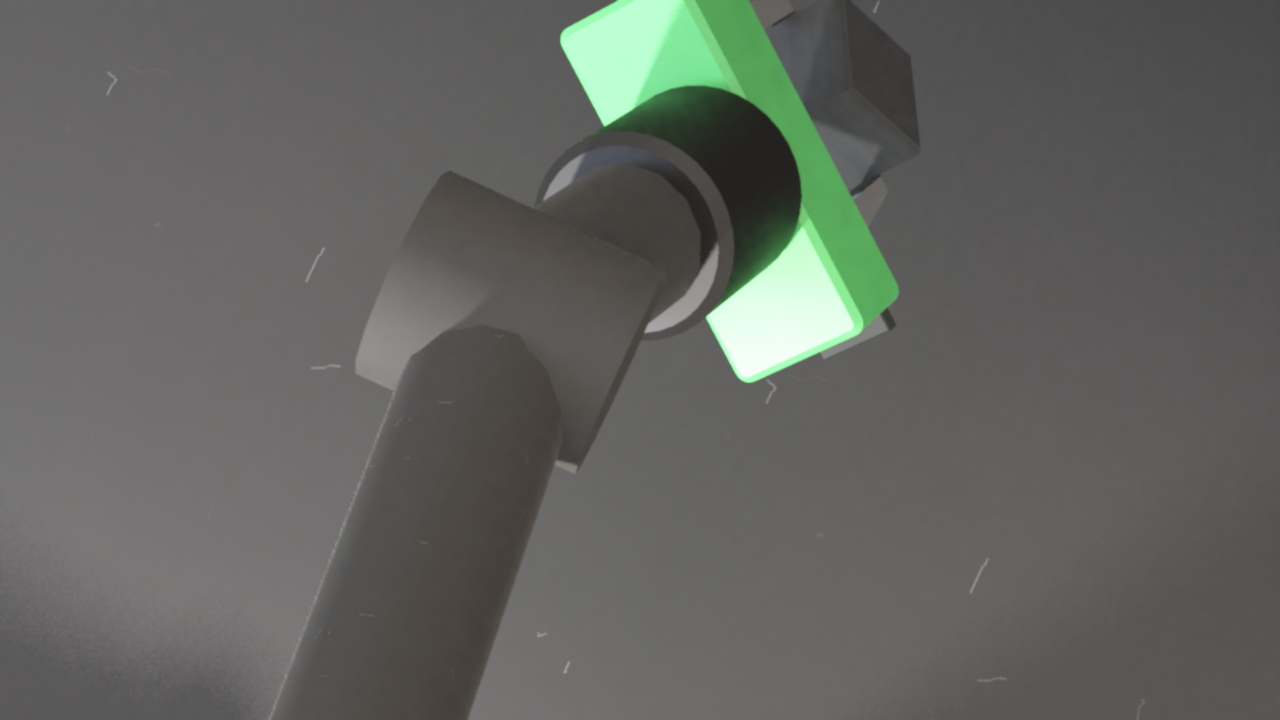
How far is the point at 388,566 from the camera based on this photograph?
689mm

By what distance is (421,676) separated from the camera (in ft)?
2.221

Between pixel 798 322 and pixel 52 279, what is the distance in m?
0.420

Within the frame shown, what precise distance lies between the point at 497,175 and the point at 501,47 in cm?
4.8

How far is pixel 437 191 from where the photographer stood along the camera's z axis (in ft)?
2.422

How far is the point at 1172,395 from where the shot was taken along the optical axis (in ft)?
3.906

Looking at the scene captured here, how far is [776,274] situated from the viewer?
864 millimetres

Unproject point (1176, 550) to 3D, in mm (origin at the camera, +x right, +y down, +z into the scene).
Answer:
(197, 70, 1186)

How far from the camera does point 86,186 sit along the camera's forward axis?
1.198 metres

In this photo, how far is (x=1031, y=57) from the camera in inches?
47.28

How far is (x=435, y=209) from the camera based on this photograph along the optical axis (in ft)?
2.407

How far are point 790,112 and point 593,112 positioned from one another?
0.333m

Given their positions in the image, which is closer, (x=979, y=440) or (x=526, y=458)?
(x=526, y=458)

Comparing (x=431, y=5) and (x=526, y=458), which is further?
(x=431, y=5)

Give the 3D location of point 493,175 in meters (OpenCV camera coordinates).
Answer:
(-0.054, -0.068, 1.198)

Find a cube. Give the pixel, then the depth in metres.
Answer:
[851, 87], 0.918 metres

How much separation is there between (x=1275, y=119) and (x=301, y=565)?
15.58 inches

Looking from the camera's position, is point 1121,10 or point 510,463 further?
point 1121,10
